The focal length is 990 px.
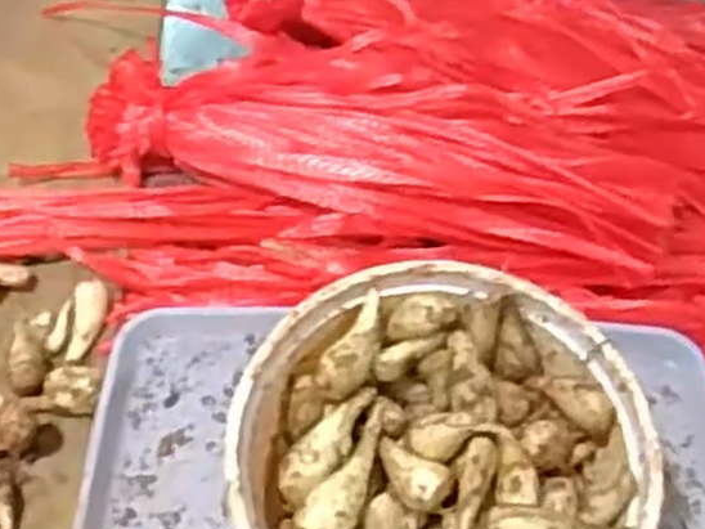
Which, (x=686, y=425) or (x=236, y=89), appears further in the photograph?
(x=236, y=89)

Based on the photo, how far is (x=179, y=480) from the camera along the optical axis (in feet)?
1.564

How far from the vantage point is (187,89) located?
68.5 cm

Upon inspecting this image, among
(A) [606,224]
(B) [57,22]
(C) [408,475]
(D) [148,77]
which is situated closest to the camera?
(C) [408,475]

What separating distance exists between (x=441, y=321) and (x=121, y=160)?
34.1cm

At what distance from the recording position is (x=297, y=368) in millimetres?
435

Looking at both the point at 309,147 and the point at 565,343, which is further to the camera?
the point at 309,147

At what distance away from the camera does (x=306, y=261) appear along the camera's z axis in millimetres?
658

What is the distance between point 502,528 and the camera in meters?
0.379

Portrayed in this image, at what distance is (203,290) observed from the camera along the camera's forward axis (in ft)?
2.077

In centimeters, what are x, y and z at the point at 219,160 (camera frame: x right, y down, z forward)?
(-9.2, -7.2, 67.9)

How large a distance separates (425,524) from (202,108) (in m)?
0.368

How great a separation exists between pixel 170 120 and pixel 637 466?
42.1 cm

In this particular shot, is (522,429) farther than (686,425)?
No

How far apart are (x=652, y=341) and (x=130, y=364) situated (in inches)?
10.88

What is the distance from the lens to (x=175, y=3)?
2.652 feet

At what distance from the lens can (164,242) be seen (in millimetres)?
658

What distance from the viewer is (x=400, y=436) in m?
0.429

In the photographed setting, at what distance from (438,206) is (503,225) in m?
0.045

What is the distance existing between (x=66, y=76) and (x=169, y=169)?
0.139m

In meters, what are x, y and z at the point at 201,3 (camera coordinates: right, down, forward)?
(-0.124, -0.215, 0.809)

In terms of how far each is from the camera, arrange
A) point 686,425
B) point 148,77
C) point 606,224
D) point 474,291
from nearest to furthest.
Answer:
1. point 474,291
2. point 686,425
3. point 606,224
4. point 148,77

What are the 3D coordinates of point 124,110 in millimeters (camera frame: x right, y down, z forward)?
(-158, -107, 682)
